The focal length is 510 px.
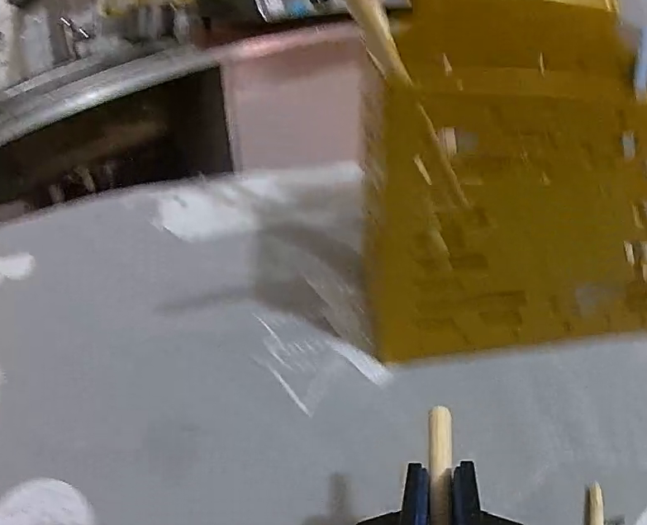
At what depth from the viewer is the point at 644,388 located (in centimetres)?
19.8

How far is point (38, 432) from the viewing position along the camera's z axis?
207 millimetres

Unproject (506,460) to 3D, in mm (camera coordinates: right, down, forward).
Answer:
(70, 76, 178)

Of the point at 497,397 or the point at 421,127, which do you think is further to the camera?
the point at 497,397

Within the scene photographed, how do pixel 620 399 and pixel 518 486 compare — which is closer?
pixel 518 486

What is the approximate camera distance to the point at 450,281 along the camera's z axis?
0.204 m

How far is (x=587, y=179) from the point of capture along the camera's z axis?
17.8 centimetres

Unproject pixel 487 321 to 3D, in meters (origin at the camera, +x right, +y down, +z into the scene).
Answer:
(0.072, 0.025, 0.217)

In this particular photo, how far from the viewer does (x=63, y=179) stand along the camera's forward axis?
2.940ft

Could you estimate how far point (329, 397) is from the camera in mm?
212

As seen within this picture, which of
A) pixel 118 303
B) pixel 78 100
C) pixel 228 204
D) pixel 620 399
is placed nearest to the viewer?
pixel 620 399

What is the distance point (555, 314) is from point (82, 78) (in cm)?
99.8

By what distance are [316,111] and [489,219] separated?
39.60 inches

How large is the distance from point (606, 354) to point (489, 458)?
0.090 meters

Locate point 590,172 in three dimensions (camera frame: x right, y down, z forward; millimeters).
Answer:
(100, -38, 177)

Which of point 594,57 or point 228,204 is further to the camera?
point 228,204

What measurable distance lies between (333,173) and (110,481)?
258 mm

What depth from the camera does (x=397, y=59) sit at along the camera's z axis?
15.4cm

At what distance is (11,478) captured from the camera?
0.614 ft

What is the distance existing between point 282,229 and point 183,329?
0.312ft

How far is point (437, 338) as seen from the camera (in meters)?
0.221

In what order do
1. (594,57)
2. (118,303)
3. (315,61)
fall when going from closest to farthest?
(594,57), (118,303), (315,61)
